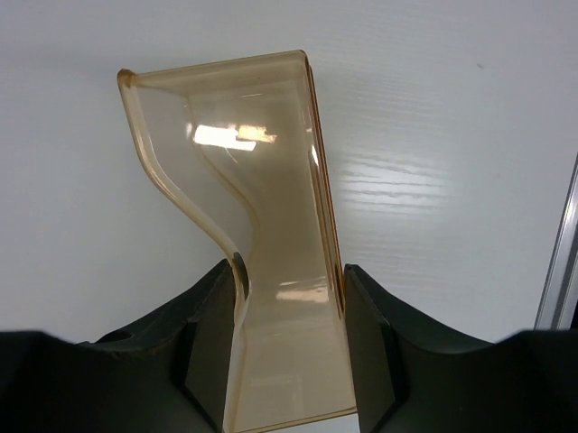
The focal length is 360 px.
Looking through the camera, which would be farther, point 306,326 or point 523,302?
point 523,302

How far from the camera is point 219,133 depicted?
197 mm

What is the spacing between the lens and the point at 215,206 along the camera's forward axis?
0.687 feet

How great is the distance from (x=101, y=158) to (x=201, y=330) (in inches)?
7.42

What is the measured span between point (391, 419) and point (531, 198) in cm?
20.7

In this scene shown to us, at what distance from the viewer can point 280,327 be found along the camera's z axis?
0.708 feet

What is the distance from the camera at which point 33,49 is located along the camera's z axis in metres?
0.22

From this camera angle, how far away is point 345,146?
0.22 m

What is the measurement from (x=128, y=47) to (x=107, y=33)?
1.5 cm

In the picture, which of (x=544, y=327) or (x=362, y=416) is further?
(x=544, y=327)

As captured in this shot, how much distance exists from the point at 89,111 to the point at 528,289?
0.31m

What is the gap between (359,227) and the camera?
0.762 ft

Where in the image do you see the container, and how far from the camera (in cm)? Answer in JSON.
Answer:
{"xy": [272, 180], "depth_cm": 20.2}

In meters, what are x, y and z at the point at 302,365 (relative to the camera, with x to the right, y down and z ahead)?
(0.005, 0.089, 0.219)

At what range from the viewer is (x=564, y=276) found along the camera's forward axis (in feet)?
0.77

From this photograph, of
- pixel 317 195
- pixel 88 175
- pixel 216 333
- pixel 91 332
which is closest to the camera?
pixel 216 333

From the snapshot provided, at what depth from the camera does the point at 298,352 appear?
217 mm

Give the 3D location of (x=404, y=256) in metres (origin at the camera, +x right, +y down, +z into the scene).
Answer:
(0.072, 0.024, 0.235)
